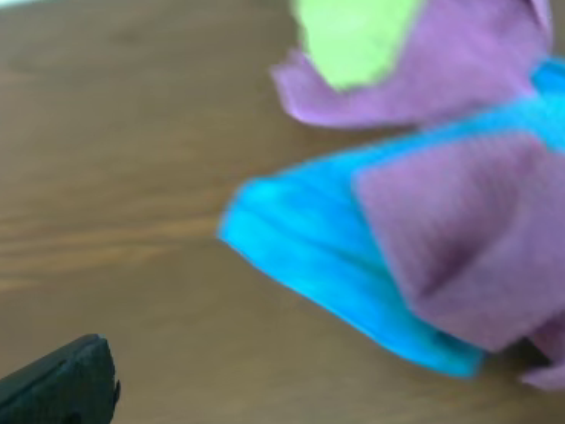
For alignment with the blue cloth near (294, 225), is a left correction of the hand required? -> Yep
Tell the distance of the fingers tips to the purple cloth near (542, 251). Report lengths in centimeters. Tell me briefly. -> 17.5 cm from the fingertips.
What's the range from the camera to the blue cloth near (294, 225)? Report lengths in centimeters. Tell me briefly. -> About 34.7 cm from the camera.
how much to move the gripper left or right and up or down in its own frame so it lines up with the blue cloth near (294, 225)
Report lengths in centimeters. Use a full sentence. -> It's 3.7 cm left and 9.5 cm down in the gripper's frame.
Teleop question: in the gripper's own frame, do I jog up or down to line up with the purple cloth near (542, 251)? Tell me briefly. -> Move the gripper down.
